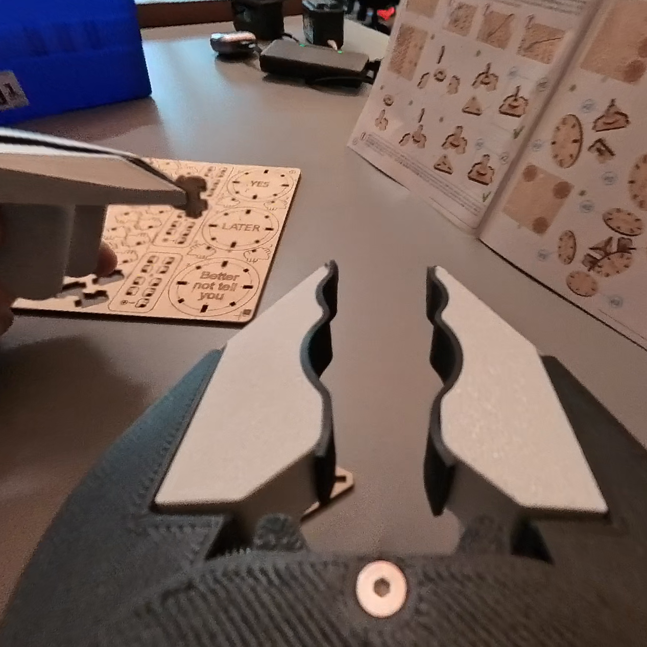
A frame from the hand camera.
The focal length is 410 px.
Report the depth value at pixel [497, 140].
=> ~27.2 cm.
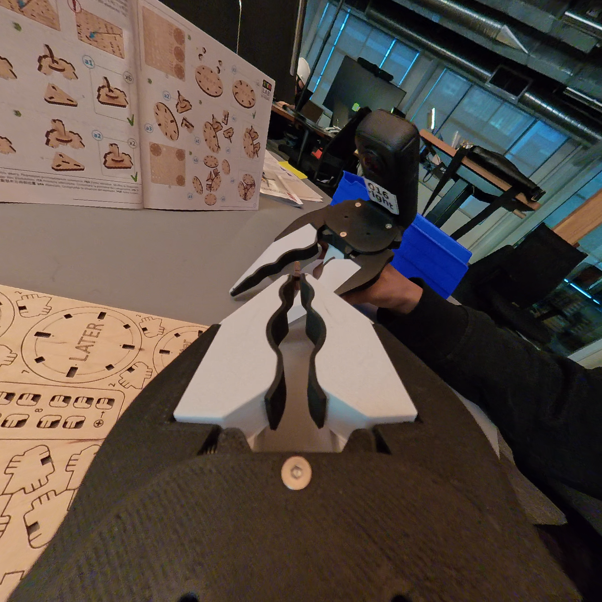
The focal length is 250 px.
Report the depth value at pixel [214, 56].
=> ~26.5 cm.
